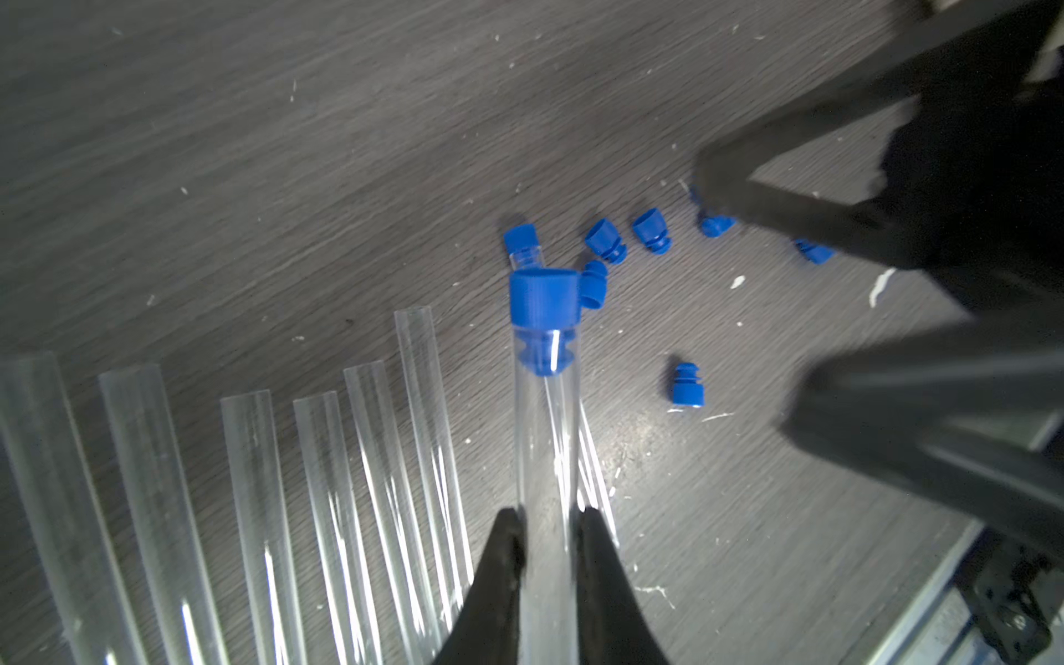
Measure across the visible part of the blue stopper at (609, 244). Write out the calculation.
True size ≈ 2.2 cm
Edge pixels: (592, 227), (624, 259)
Size in pixels = √((624 - 592)² + (259 - 227)²) = 45 px
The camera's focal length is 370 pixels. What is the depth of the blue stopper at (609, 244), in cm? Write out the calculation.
Distance = focal length · true size / size in pixels = 370 · 2.2 / 45 = 18.1 cm
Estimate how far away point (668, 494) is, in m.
0.197
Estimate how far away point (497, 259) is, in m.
0.180
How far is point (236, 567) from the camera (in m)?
0.146
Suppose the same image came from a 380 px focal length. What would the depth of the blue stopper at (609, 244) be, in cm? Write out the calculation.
Distance = focal length · true size / size in pixels = 380 · 2.2 / 45 = 18.6 cm
